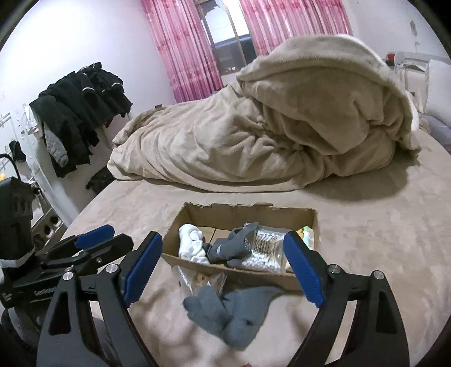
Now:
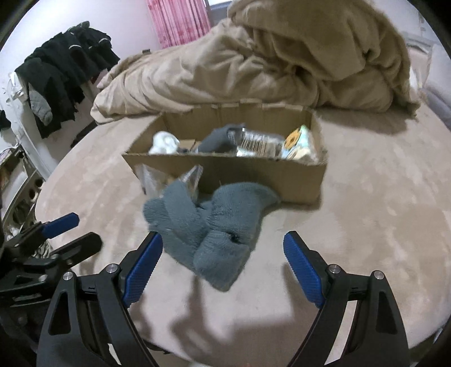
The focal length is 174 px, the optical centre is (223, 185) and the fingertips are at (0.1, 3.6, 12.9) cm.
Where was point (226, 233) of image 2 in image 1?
[243, 321]
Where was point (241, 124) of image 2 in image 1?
[255, 222]
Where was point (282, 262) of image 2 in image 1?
[283, 335]
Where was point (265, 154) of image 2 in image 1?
[273, 254]
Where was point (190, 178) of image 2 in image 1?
[217, 281]
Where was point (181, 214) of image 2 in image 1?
[213, 310]
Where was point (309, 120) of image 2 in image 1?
[312, 218]
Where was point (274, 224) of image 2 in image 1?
[277, 309]
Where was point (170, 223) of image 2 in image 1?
[204, 313]
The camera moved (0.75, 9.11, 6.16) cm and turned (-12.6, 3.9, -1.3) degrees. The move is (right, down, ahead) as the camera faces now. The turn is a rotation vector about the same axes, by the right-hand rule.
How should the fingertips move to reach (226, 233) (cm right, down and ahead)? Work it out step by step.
Same point in image 1: (243, 321)
Lens distortion: too large to triangulate
Depth ~ 14.4 cm
Right of the camera = (x - centre x) * depth / focal length = (226 - 223) * 14.4 / 174 = 0.2 cm
Down from the camera = (y - centre y) * depth / focal length = (233 - 185) * 14.4 / 174 = 4.0 cm
Offset = (right, down, depth) - fingertips = (0.2, 4.0, 14.4) - (0.1, 3.6, 12.9) = (0.1, 0.4, 1.5) cm
Between the fingers? maybe
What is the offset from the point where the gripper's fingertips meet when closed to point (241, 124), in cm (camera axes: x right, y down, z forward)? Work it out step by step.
Same point in image 1: (255, 222)
Lens distortion: small
With the camera's turn undone = (255, 222) rotated by (12.6, -3.9, 1.3) degrees = (242, 184)
Disparity in y = 184 - 124 = 60 px
Pixels from centre = 184 - 185 = -1 px
Depth = (focal length * move down - pixels from centre * move ahead) / disparity = (174 * 9.11 - (-1) * 6.16) / 60 = (1585.14 - (-6.16)) / 60 = 1591.3 / 60 = 26.5 cm
Right of the camera ~ 2.9 cm
Down from the camera ~ -9.7 cm
Offset = (right, down, depth) - fingertips = (2.9, -9.7, 26.5) - (0.1, 3.6, 12.9) = (2.8, -13.3, 13.6) cm
Between the fingers? no
